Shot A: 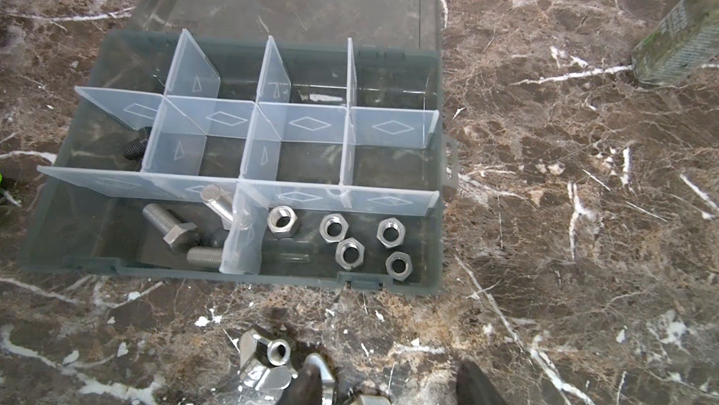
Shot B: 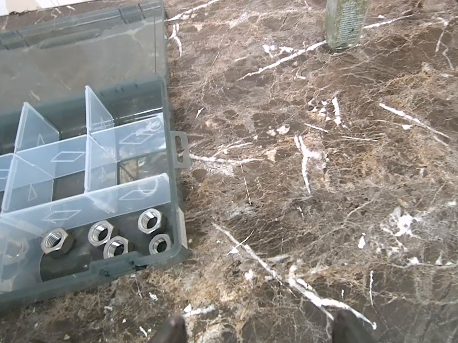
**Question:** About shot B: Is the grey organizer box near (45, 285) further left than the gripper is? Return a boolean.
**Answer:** True

